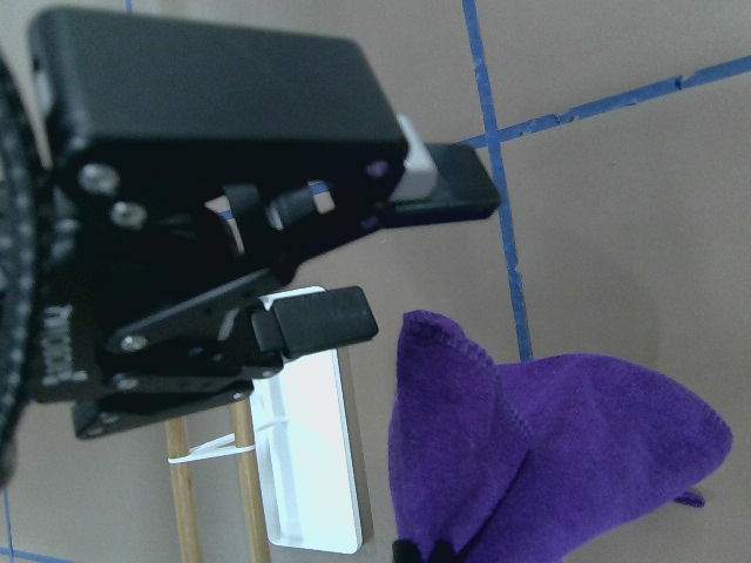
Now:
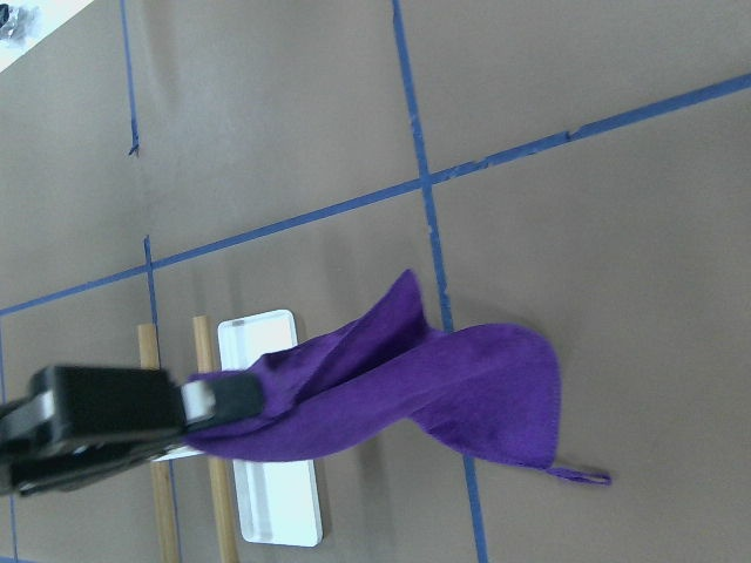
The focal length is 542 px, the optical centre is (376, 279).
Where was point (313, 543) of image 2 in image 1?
[352, 549]
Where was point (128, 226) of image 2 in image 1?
hidden
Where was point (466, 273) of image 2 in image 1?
[542, 248]
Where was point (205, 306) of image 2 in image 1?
hidden
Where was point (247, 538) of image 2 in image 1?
[273, 541]
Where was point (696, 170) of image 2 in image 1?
out of view
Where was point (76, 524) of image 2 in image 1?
[79, 515]
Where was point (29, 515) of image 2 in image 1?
[27, 503]
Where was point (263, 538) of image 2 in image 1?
[292, 542]
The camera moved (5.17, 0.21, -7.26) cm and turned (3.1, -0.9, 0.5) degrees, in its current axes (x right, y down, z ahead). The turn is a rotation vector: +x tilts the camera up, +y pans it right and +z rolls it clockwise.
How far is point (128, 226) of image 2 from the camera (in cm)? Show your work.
Same point in image 1: hidden, so can't triangulate
Depth by eye ≈ 73.2 cm
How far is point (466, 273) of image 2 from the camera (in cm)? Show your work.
Same point in image 1: (542, 248)
Lens distortion: small
With the camera's turn undone = (542, 248) rotated by (-3.1, 0.9, -0.5) degrees = (551, 276)
Parallax in x = 551 − 466 = 85 px
Pixels from centre = 551 − 376 = 175 px
Depth = (focal length × move right − pixels from centre × move ahead) / parallax = (542 × 5.17 − 175 × (-7.26)) / 85 = (2802.14 − (-1270.5)) / 85 = 4072.64 / 85 = 47.9 cm
